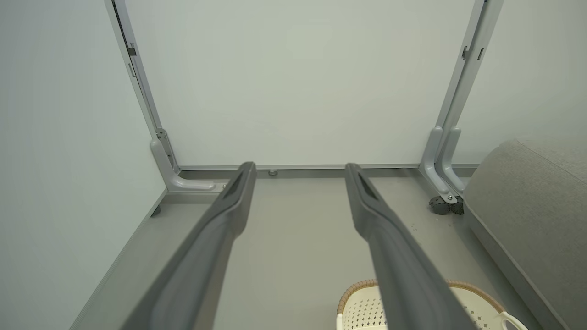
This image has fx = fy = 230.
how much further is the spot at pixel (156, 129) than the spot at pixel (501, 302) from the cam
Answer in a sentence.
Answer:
The gap is 23.0 cm.
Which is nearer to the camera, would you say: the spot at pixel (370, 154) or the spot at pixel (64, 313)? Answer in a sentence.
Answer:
The spot at pixel (64, 313) is the nearer one.
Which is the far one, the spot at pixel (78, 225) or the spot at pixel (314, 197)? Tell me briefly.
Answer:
The spot at pixel (314, 197), by depth.
